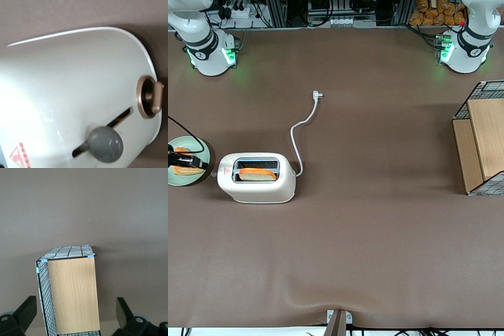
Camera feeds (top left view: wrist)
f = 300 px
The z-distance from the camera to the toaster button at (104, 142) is eighteen centimetres.
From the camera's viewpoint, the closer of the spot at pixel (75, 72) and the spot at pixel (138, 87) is the spot at pixel (75, 72).
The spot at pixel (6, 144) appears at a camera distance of twenty centimetres.
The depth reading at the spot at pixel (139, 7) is twenty-nine centimetres.
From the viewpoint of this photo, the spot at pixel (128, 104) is twenty-four centimetres away.
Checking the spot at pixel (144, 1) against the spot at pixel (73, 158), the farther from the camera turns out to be the spot at pixel (144, 1).
